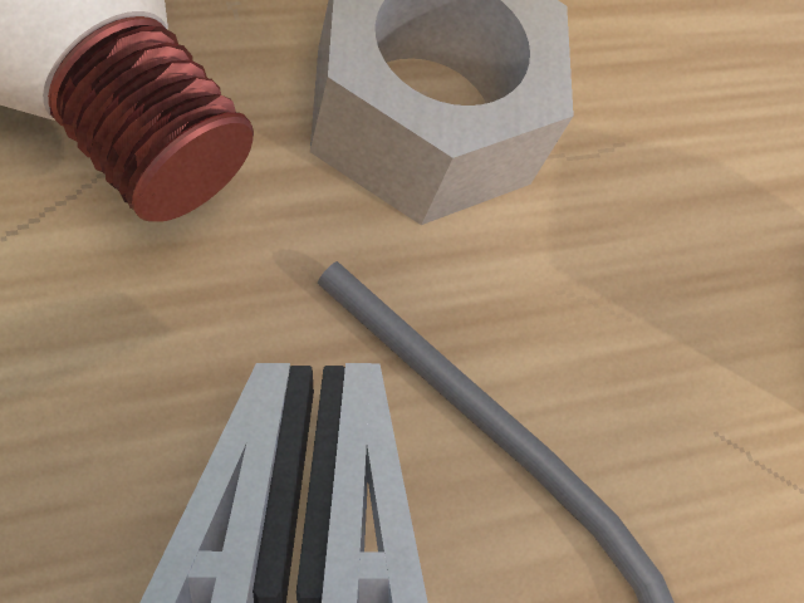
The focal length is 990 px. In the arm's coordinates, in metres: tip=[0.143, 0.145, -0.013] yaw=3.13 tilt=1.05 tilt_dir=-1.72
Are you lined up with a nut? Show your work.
Nut: at (430, 136)
Spot straight below the gripper: (303, 416)
Offset right in the picture ≈ 0.012 m
Offset up in the picture ≈ 0.032 m
Picture right, in the arm's axes = (cos(yaw), sin(yaw)) = (cos(3.13), sin(3.13)) = (-1.000, 0.012)
Picture up, in the arm's axes = (-sin(yaw), cos(yaw)) = (-0.012, -1.000)
Move = offset right · picture right + offset up · picture up = 0.012 · (-1.000, 0.012) + 0.032 · (-0.012, -1.000) = (-0.012, -0.032) m
Target = tip + move = (0.143, 0.145) + (-0.012, -0.032) = (0.131, 0.113) m
Length of the move = √((-0.012)² + (-0.032)²) = 0.034 m
Lined up (within 0.02 m)? 0.034 ≥ 0.02, so no
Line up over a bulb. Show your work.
Bulb: at (83, 86)
Spot straight below the gripper: (303, 416)
Offset right in the picture ≈ -0.028 m
Offset up in the picture ≈ 0.028 m
Picture right, in the arm's axes = (cos(yaw), sin(yaw)) = (cos(3.13), sin(3.13)) = (-1.000, 0.012)
Picture up, in the arm's axes = (-sin(yaw), cos(yaw)) = (-0.012, -1.000)
Move = offset right · picture right + offset up · picture up = -0.028 · (-1.000, 0.012) + 0.028 · (-0.012, -1.000) = (0.028, -0.028) m
Target = tip + move = (0.143, 0.145) + (0.028, -0.028) = (0.171, 0.117) m
Length of the move = √(0.028² + (-0.028)²) = 0.040 m
Already lined up (within 0.02 m)? 0.040 ≥ 0.02, so no
